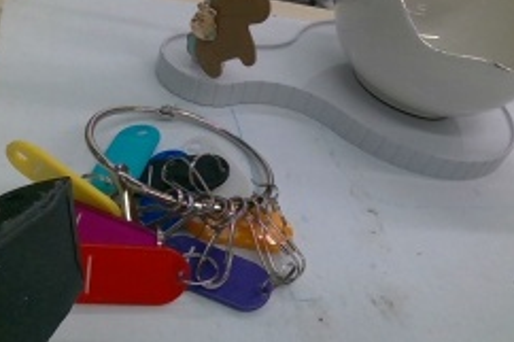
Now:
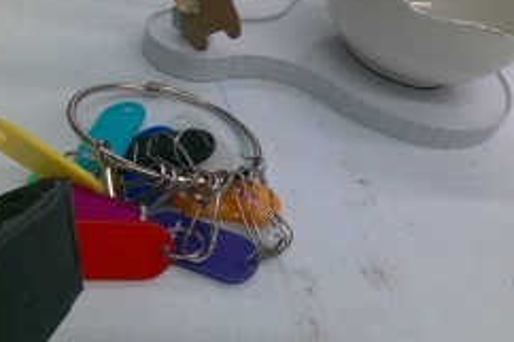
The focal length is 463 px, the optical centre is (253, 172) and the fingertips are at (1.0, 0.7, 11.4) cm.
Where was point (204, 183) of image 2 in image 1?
[219, 210]
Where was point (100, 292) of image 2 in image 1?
[115, 316]
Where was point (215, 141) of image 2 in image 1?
[229, 167]
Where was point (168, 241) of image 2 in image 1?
[183, 266]
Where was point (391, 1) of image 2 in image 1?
[402, 34]
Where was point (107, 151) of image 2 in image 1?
[124, 175]
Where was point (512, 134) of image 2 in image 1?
out of view
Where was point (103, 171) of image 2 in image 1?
[119, 194]
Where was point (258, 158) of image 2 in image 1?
[270, 185]
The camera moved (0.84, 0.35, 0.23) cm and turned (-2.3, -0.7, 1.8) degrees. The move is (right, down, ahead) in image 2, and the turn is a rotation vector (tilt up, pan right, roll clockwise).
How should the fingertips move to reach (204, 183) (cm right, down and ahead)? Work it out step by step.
In image 1: (219, 210)
Lens distortion: small
Without the rotation = (219, 210) rotated by (2.3, 0.7, -1.8) degrees = (226, 192)
Parallax in x = 226 - 204 = 22 px
Pixels from centre = 226 - 253 = -27 px
Depth = (focal length * move right - pixels from centre * move ahead) / parallax = (463 * 0.84 - (-27) * 0.23) / 22 = (388.92 - (-6.21)) / 22 = 395.13 / 22 = 18.0 cm
Right of the camera = (x - centre x) * depth / focal length = (204 - 253) * 18.0 / 463 = -1.9 cm
Down from the camera = (y - centre y) * depth / focal length = (183 - 172) * 18.0 / 463 = 0.4 cm
From the fingertips = (right, down, depth) - fingertips = (-1.9, 0.4, 18.0) - (1.0, 0.7, 11.4) = (-2.9, -0.3, 6.6) cm
Between the fingers? no
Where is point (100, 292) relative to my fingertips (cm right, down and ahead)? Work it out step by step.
In image 1: (115, 316)
Lens distortion: small
Without the rotation = (115, 316) rotated by (2.3, 0.7, -1.8) degrees = (127, 299)
Parallax in x = 127 - 100 = 27 px
Pixels from centre = 127 - 253 = -126 px
Depth = (focal length * move right - pixels from centre * move ahead) / parallax = (463 * 0.84 - (-126) * 0.23) / 27 = (388.92 - (-28.98)) / 27 = 417.9 / 27 = 15.5 cm
Right of the camera = (x - centre x) * depth / focal length = (100 - 253) * 15.5 / 463 = -5.1 cm
Down from the camera = (y - centre y) * depth / focal length = (292 - 172) * 15.5 / 463 = 4.0 cm
From the fingertips = (right, down, depth) - fingertips = (-5.1, 4.0, 15.5) - (1.0, 0.7, 11.4) = (-6.1, 3.3, 4.1) cm
Between the fingers? no
